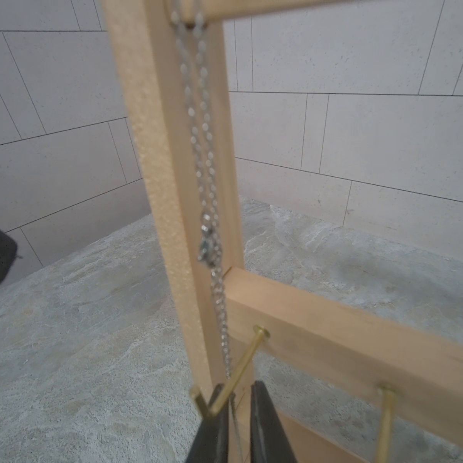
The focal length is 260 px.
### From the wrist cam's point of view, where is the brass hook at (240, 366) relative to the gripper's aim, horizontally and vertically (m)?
0.000 meters right / 0.015 meters up

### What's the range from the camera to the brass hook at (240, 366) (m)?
0.087 meters

